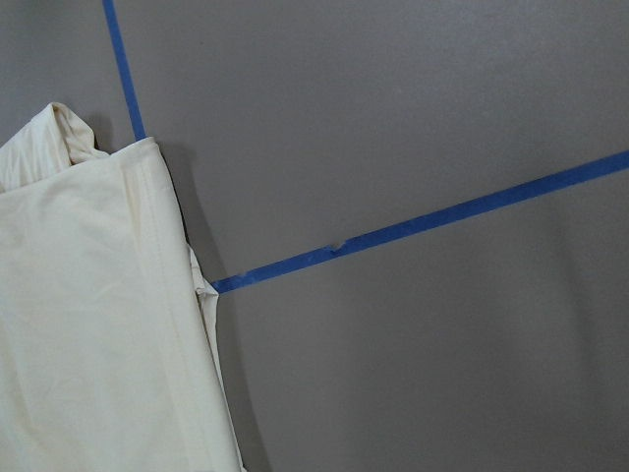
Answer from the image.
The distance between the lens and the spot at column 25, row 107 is 417 millimeters.
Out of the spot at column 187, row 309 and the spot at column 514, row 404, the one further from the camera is the spot at column 187, row 309.
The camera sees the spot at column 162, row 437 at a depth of 345 millimeters.
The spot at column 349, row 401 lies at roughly 307 millimeters from the camera.
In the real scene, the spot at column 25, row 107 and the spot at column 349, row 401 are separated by 386 millimeters, point to point.
